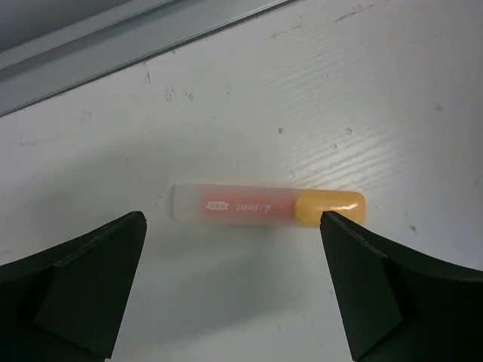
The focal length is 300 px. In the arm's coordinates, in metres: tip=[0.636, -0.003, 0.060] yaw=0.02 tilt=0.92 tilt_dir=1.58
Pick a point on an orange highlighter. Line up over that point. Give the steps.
Orange highlighter: at (266, 204)
Going straight down, the gripper lands at: (233, 213)
Offset right in the image ≈ 0.020 m
Offset up in the image ≈ 0.005 m
Image right, in the arm's axes = (cos(yaw), sin(yaw)) = (cos(0.02), sin(0.02)) = (1.000, 0.020)
Image up, in the arm's axes = (-sin(yaw), cos(yaw)) = (-0.020, 1.000)
Move = offset right × image right + offset up × image up = 0.020 × (1.000, 0.020) + 0.005 × (-0.020, 1.000) = (0.020, 0.005) m
Goal = tip + move = (0.636, -0.003) + (0.020, 0.005) = (0.656, 0.002) m
Distance to move = √(0.020² + 0.005²) = 0.021 m
Lined up already (within 0.02 m)? 0.021 ≥ 0.02, so no
